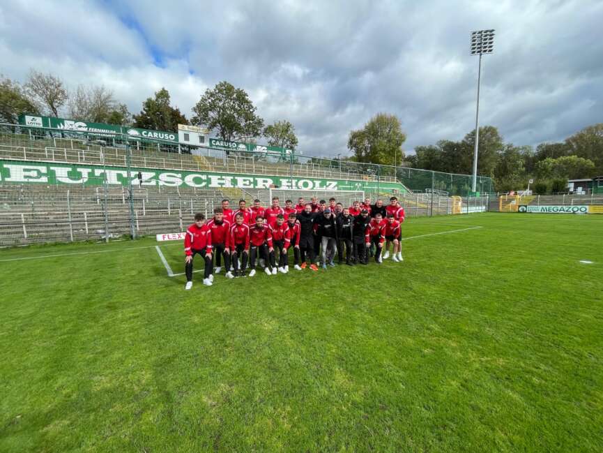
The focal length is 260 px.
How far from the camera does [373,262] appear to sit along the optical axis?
7.65 meters

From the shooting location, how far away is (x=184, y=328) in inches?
147

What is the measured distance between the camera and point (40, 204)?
39.2 feet

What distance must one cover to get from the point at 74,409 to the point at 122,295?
318cm

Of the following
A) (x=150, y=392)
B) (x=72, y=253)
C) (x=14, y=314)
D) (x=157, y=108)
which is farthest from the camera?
(x=157, y=108)

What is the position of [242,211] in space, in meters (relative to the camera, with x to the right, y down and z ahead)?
(-1.58, -0.39, 6.89)

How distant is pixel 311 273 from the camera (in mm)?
6465

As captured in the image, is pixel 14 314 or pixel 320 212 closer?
pixel 14 314

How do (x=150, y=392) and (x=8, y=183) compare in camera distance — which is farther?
(x=8, y=183)

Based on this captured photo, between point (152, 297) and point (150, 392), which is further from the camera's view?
point (152, 297)

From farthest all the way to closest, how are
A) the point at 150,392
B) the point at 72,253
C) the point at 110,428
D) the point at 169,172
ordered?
the point at 169,172, the point at 72,253, the point at 150,392, the point at 110,428

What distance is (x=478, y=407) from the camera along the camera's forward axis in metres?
2.24

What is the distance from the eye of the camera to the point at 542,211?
105 feet

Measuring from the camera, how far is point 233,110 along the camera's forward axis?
48000 mm

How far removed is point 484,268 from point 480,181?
1499 inches

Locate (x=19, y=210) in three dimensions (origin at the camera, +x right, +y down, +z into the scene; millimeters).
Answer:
(-12608, -716, 11430)

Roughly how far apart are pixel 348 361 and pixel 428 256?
6.32 meters

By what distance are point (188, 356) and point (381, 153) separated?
195ft

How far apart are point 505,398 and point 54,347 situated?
5.15 meters

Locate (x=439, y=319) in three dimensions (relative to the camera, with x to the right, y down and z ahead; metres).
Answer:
(2.08, 1.40, 3.86)

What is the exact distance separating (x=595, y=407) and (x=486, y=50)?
47.0 m

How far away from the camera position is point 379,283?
5621mm

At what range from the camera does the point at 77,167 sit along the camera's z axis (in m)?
18.8
